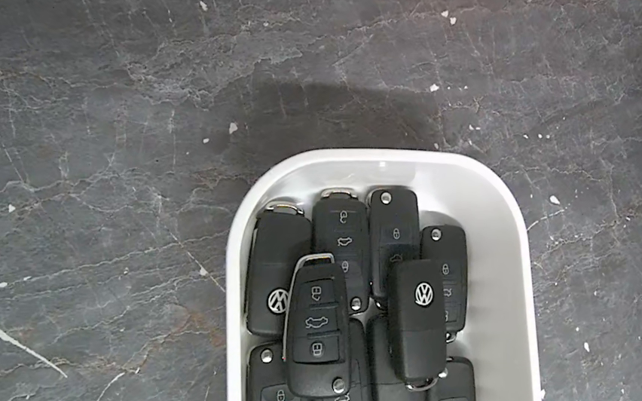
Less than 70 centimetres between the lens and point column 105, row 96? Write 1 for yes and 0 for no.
1

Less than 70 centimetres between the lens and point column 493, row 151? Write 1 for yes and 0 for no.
1

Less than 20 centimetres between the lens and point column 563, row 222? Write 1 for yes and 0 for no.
0

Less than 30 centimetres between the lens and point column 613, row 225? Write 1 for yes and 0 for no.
0

